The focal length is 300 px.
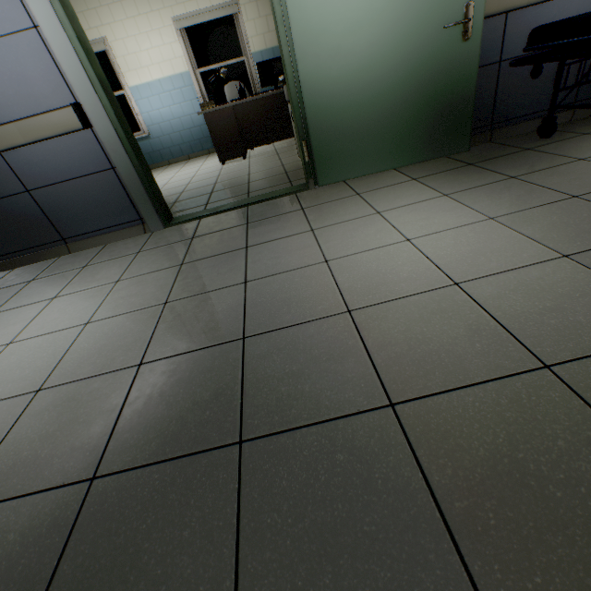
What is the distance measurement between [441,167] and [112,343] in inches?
114

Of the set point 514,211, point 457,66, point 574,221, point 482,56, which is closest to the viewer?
point 574,221

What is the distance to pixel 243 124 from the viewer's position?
5074 millimetres

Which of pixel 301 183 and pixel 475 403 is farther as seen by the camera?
pixel 301 183

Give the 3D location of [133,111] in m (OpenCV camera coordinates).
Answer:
(-3.62, -4.11, 6.59)

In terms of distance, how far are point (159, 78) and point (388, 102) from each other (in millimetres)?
6019

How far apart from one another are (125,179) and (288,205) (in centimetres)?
152

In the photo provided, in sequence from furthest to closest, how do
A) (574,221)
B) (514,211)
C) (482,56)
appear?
(482,56) → (514,211) → (574,221)

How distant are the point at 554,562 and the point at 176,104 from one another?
8244mm

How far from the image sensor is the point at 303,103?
2.55m

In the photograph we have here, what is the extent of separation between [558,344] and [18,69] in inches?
147

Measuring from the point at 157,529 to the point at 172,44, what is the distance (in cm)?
800

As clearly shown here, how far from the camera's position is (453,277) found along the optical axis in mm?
1385

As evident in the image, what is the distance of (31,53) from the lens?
2201 mm

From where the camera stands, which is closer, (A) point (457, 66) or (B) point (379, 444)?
(B) point (379, 444)

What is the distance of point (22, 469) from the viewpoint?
1.06 metres

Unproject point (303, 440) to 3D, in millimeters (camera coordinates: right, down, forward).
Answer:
(24, 448, 916)

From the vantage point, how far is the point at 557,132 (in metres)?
2.73

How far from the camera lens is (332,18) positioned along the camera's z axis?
86.7 inches

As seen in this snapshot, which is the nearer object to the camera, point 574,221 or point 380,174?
point 574,221

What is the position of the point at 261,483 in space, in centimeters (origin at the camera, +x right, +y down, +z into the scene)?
(-10, 53, 84)

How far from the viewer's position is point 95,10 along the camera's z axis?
5590 millimetres

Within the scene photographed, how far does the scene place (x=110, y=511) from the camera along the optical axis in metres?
0.87
